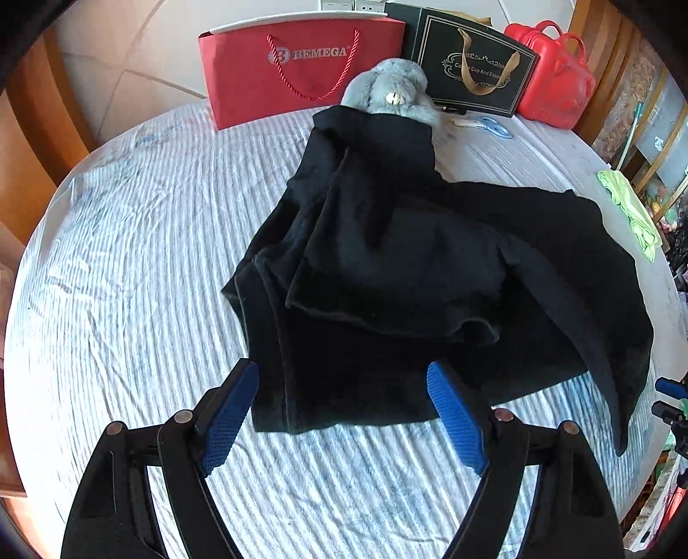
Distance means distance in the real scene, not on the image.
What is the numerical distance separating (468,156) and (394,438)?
1.098ft

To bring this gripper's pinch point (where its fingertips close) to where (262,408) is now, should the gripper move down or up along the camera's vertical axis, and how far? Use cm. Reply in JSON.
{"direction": "down", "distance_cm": 3.5}

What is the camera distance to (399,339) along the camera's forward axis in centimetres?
16.9

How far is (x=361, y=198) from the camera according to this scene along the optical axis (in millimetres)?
181

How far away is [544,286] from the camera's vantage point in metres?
0.166

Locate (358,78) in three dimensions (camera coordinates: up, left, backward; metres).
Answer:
(0.280, -0.023, -0.265)

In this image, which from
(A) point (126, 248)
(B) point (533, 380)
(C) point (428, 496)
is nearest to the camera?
(C) point (428, 496)

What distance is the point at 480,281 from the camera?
17.8 centimetres

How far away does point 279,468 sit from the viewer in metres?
0.142

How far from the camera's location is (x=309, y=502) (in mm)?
132

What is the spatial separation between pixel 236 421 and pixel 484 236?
0.193m

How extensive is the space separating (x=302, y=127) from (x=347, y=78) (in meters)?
0.101

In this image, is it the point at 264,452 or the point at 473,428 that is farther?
the point at 264,452

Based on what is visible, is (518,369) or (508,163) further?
(508,163)

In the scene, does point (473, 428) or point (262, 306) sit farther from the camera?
point (262, 306)

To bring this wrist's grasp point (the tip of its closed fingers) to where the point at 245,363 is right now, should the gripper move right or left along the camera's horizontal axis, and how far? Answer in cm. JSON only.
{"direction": "left", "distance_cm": 3.9}

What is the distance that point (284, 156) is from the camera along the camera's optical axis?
0.865ft

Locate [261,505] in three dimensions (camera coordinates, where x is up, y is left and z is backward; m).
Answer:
(-0.141, 0.053, -0.129)

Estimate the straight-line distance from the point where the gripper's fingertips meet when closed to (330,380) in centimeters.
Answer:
2.8

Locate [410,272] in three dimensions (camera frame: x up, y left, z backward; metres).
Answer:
(0.014, -0.048, -0.178)

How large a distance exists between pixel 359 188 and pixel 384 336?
0.105m

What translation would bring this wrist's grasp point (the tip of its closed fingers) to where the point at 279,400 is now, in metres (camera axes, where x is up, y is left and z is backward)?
(-0.028, 0.036, -0.015)

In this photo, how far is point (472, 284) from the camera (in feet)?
0.585

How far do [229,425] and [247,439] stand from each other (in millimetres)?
91

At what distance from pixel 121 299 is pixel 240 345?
13.7cm

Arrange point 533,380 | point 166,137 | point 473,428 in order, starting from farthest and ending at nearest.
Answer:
point 166,137 > point 533,380 > point 473,428

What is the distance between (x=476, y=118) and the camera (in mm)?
348
